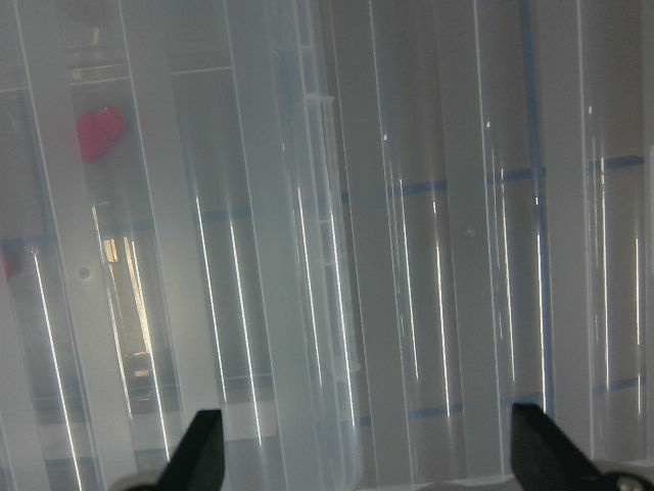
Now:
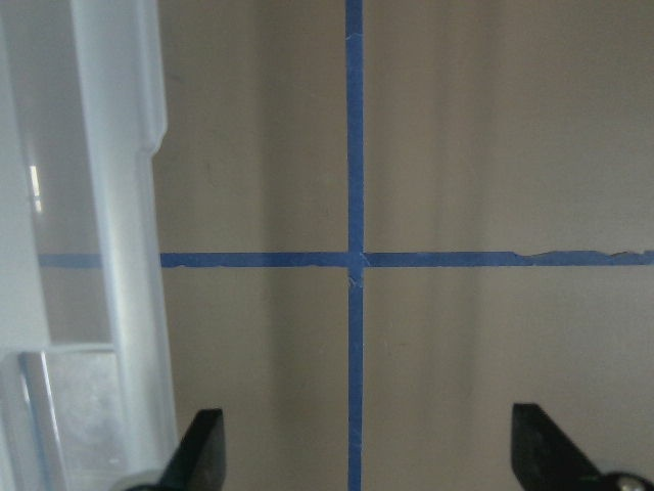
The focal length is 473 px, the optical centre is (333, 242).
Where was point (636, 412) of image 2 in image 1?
out of view
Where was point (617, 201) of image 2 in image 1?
out of view
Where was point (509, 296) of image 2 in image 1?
[635, 186]
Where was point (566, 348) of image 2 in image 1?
out of view
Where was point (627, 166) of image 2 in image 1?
out of view
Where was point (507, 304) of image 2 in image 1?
[634, 191]
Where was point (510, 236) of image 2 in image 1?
[631, 146]
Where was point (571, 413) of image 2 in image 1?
out of view
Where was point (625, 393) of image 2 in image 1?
out of view
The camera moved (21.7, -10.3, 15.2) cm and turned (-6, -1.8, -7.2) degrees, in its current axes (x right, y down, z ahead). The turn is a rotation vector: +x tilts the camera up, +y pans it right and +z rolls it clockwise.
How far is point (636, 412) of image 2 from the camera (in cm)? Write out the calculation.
Same point in image 1: out of view, so can't triangulate
Estimated depth ≈ 33.5 cm
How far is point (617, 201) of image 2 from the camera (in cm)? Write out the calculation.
Same point in image 1: out of view, so can't triangulate
Estimated depth ≈ 30.0 cm
